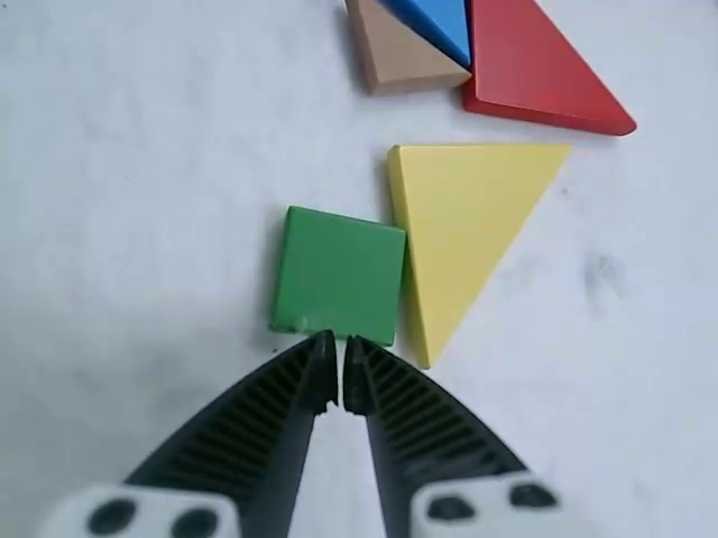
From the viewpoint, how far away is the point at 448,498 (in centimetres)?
7.5

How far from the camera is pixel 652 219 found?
0.632 feet

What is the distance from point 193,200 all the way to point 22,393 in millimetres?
63

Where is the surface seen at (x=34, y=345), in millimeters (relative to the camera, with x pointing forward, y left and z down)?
(125, 84, 19)

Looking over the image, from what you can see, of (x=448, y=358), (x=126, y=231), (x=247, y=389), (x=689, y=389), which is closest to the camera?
(x=247, y=389)

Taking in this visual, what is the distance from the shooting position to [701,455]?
0.604ft

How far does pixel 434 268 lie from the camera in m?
0.161

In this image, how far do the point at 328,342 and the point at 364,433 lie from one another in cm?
4.0

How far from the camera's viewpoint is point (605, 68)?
19.7cm

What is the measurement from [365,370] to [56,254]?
85 mm

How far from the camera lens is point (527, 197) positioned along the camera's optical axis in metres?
0.177

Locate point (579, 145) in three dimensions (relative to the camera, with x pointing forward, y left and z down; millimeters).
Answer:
(187, -76, -46)

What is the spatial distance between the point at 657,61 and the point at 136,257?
0.209 metres

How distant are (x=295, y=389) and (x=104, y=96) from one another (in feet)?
0.319

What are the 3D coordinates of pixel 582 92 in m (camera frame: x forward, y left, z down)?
(0.185, -0.076, -0.065)

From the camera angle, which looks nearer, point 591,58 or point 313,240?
point 313,240

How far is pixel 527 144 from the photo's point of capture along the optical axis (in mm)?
179

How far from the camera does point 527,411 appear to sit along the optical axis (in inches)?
6.46

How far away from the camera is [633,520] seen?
0.562 ft

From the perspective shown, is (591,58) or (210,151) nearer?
(210,151)

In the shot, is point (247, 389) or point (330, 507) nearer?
point (247, 389)

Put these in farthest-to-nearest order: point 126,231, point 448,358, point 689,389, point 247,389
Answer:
point 689,389
point 448,358
point 126,231
point 247,389

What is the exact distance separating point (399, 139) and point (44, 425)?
12.7cm
